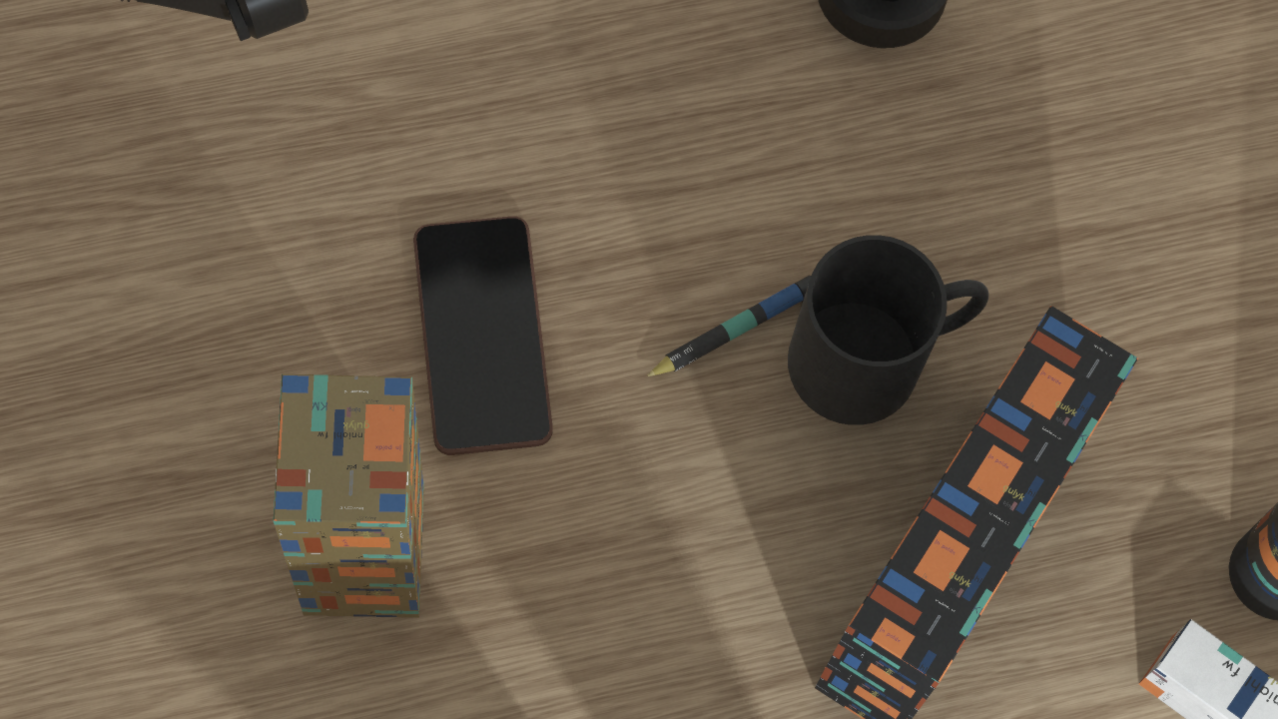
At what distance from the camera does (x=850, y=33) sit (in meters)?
1.663

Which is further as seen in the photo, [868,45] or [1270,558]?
[868,45]

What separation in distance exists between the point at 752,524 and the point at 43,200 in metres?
0.490

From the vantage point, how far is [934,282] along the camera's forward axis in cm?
150.9

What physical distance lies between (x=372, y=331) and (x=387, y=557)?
0.757 ft

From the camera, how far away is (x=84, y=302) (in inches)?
62.56

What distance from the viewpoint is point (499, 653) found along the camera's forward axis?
60.18 inches

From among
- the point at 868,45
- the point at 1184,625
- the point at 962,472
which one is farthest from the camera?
the point at 868,45

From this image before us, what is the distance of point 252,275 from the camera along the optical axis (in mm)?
1600

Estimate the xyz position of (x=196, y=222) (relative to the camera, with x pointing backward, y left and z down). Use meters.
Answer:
(-1.610, 0.279, -0.086)

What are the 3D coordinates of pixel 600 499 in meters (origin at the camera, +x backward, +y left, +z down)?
(-1.563, 0.023, 0.086)

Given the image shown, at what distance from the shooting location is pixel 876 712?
149.5 cm

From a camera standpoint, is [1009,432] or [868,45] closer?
[1009,432]

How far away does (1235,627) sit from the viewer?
155.6 cm

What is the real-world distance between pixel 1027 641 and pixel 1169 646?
8.5 cm

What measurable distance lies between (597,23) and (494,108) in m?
0.091

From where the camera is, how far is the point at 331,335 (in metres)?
1.590
